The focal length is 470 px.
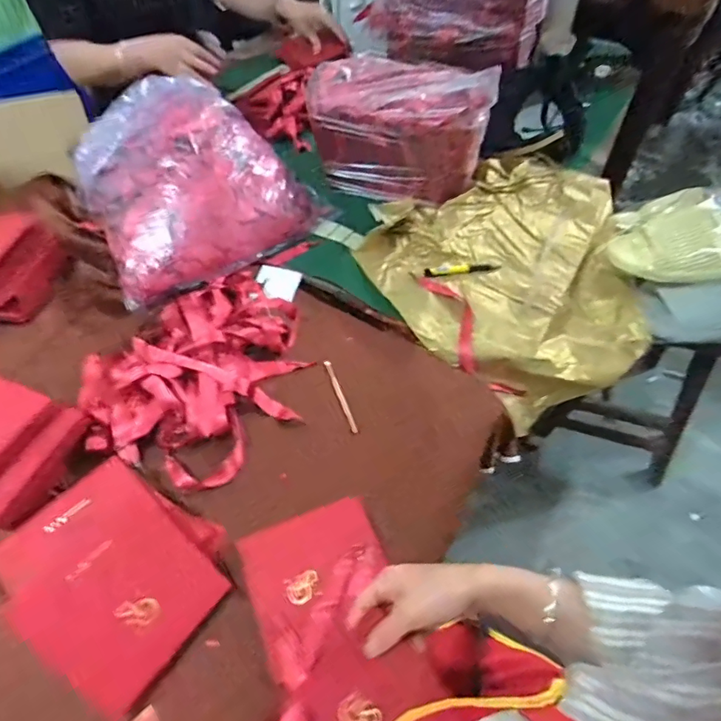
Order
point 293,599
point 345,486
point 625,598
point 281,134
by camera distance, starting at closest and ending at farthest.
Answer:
point 625,598 → point 293,599 → point 345,486 → point 281,134

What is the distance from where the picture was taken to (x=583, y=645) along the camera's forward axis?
0.380m

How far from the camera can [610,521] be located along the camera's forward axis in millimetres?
1094

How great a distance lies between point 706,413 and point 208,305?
1.268m

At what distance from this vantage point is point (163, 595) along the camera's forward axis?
17.86 inches

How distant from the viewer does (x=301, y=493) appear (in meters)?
0.559

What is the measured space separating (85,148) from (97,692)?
2.610 ft

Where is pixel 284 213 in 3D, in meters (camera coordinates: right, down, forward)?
(-0.124, -0.242, 0.778)

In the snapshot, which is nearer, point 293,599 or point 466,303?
point 293,599

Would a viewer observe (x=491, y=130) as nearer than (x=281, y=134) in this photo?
No

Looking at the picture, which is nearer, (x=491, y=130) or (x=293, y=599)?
(x=293, y=599)

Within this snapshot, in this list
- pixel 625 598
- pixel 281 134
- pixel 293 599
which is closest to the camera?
pixel 625 598

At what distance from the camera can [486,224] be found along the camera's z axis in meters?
0.826

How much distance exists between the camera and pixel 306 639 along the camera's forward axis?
45.0 centimetres

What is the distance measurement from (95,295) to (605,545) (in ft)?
3.821

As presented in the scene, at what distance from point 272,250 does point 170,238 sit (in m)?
0.165

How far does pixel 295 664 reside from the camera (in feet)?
1.430

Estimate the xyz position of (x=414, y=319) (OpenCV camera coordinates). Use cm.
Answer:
(8.3, -6.3, 72.5)

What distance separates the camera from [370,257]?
82.1cm

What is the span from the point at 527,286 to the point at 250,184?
465 millimetres

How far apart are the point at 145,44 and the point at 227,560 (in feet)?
3.552

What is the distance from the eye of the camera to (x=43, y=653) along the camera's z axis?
16.09 inches

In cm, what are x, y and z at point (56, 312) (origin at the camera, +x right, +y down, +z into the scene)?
(-46.2, -7.2, 72.0)
